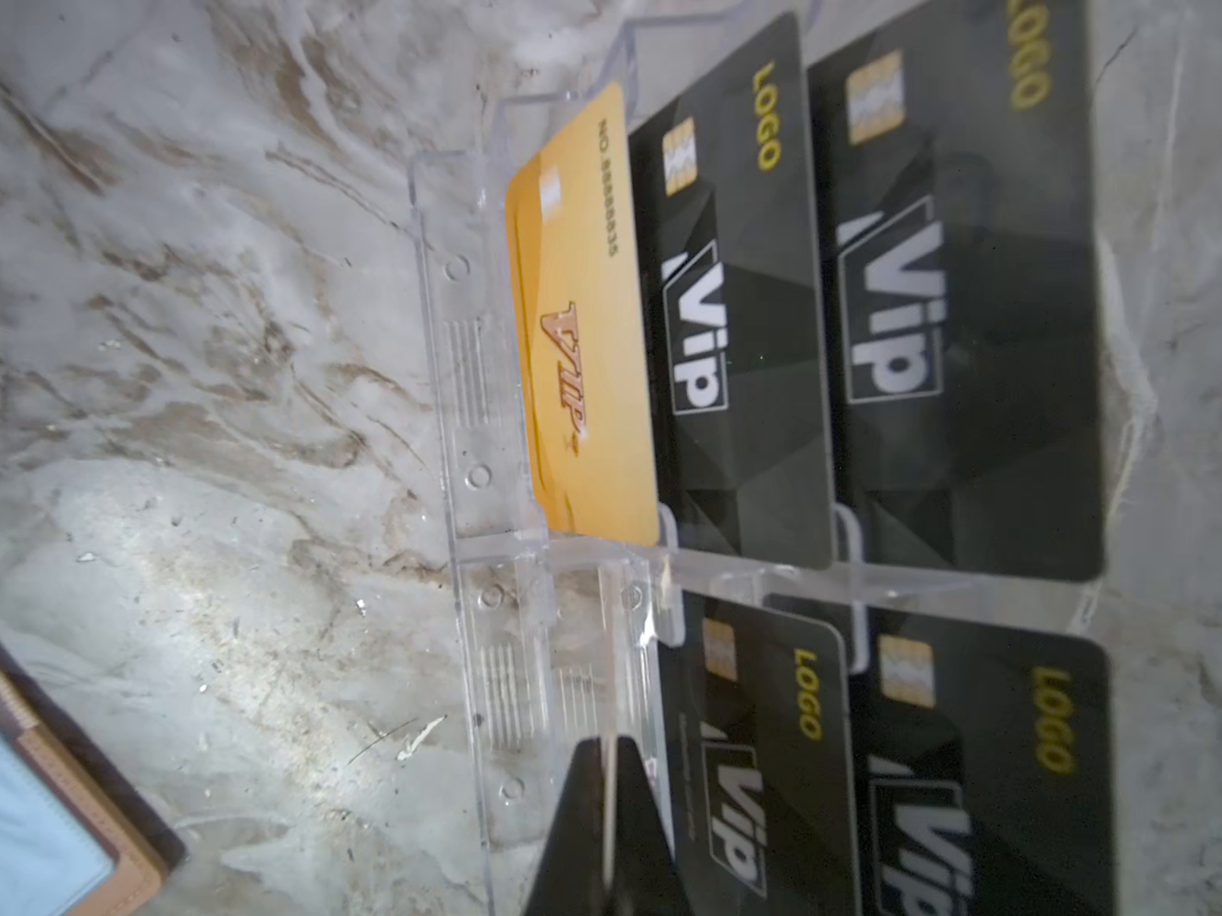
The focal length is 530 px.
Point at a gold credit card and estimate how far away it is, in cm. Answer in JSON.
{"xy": [573, 257], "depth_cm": 12.7}
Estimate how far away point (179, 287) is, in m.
0.157
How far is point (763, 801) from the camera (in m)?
0.106
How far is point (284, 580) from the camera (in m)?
0.165
